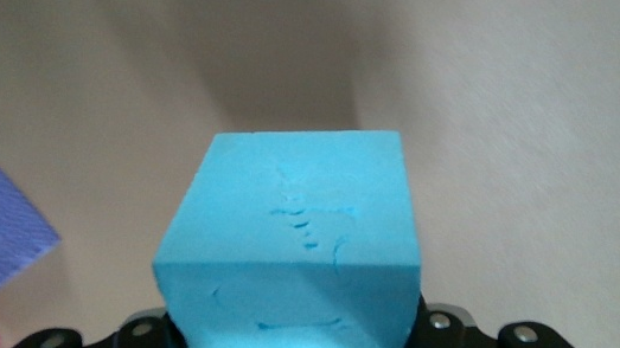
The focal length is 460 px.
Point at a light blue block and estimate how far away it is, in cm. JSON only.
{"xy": [286, 261], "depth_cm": 9.8}
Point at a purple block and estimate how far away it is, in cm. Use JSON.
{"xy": [5, 236], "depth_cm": 25.5}
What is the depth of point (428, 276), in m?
0.251
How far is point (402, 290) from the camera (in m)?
0.100
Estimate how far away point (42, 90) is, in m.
0.253
